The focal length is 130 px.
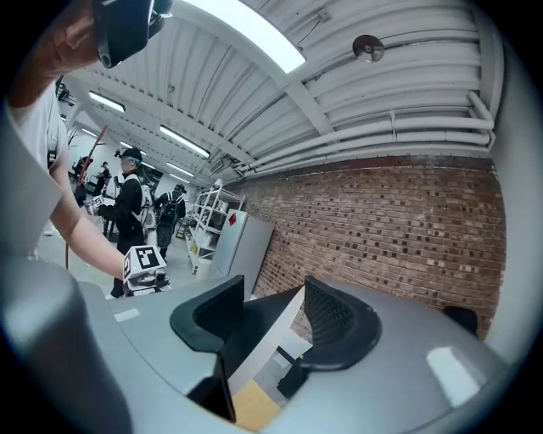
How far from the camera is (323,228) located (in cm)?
140.1

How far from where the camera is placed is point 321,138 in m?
1.266

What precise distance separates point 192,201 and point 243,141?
4.102 meters

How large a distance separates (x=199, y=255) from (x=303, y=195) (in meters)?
2.365

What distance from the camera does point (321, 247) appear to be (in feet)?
4.402

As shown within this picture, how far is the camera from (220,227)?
3477mm

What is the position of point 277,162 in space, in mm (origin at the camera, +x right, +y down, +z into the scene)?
(69, -869, 2064)

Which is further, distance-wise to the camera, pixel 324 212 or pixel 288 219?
pixel 288 219

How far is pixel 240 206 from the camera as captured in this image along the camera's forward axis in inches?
114.32

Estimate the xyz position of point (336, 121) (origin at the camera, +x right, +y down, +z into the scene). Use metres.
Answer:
(0.790, -1.168, 1.318)

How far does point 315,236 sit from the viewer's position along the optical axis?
1446 mm

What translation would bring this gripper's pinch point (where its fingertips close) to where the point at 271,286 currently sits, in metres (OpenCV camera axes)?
(-0.018, 0.940, 1.497)

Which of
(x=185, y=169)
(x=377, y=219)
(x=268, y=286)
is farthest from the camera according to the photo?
(x=185, y=169)

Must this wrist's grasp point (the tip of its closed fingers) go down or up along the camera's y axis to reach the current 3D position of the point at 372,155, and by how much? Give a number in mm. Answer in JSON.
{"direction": "up", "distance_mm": 728}

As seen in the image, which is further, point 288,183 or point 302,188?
point 288,183

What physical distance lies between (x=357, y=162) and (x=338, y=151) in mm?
270

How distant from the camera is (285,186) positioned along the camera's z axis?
214.0cm

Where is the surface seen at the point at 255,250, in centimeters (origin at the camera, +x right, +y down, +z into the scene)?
(-24.7, 50.4, 171.9)

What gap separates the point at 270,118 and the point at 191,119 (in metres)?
1.654

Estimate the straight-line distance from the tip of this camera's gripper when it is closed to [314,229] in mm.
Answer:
1470

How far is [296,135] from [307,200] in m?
1.069

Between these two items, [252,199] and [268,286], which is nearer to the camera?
[268,286]

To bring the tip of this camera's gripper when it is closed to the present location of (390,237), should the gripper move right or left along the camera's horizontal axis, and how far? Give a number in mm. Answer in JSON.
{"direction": "right", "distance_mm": 1032}

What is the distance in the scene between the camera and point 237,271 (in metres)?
1.547

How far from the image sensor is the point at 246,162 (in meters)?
2.848

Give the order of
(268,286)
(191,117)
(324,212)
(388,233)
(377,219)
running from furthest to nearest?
(191,117) → (268,286) → (324,212) → (377,219) → (388,233)

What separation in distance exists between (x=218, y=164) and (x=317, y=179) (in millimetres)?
2717
